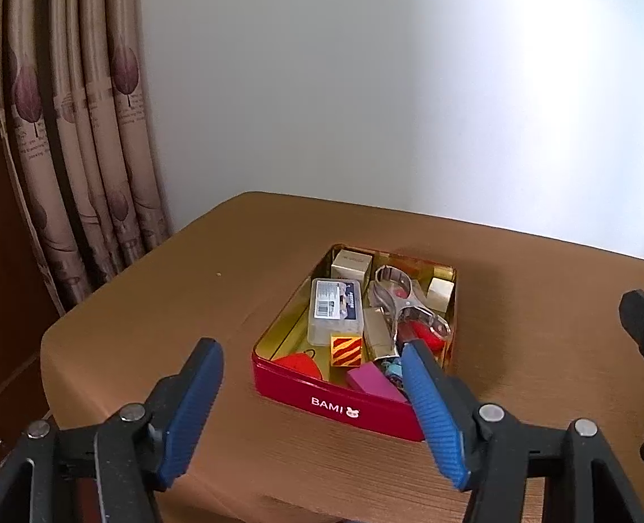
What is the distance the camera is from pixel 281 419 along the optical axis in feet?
0.960

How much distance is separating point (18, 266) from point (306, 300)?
29.87 inches

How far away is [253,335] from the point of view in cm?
38.9

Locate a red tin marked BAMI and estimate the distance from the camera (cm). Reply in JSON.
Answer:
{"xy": [346, 405], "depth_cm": 27.6}

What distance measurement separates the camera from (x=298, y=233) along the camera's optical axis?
59.7 cm

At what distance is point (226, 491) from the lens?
22.9 cm

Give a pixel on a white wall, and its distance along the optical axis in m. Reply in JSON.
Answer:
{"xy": [430, 59], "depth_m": 0.542}

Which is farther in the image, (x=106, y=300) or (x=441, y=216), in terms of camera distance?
(x=441, y=216)

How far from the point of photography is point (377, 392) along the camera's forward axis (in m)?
0.305

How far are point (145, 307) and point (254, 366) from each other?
23.0 centimetres

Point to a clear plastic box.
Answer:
[337, 312]

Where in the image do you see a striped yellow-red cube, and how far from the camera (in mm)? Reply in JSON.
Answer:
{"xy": [347, 350], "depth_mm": 334}

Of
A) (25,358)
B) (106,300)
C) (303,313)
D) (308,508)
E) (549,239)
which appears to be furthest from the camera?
(25,358)

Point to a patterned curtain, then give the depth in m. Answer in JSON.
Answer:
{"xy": [81, 115], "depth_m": 0.656}

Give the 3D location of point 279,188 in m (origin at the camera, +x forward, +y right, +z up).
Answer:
(0.813, -0.102, 0.176)

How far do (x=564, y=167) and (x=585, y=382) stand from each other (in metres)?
0.441

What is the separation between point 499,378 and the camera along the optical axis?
317 mm

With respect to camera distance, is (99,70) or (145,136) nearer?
(99,70)

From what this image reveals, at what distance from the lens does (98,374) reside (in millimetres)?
321

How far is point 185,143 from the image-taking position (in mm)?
851

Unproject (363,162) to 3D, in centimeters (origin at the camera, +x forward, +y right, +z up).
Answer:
(70.4, 8.7, 20.8)

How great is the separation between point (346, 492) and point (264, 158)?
28.30 inches

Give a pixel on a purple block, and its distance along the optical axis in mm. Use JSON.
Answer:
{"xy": [374, 382], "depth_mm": 316}
